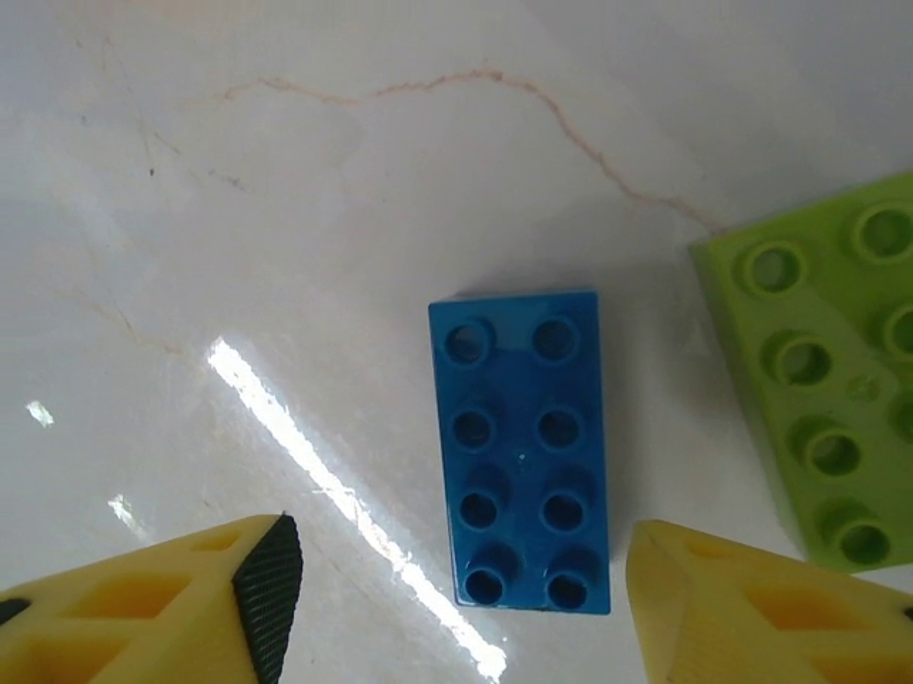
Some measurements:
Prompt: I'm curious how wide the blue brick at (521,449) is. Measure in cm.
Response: 3.1 centimetres.

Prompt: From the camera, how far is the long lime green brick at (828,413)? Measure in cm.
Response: 9.2 centimetres.

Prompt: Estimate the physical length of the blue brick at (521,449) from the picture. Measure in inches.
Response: 2.4 inches.

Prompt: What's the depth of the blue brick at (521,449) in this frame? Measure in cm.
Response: 10.4 centimetres.

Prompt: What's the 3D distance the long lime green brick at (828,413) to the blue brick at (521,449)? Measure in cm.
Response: 5.1 centimetres.

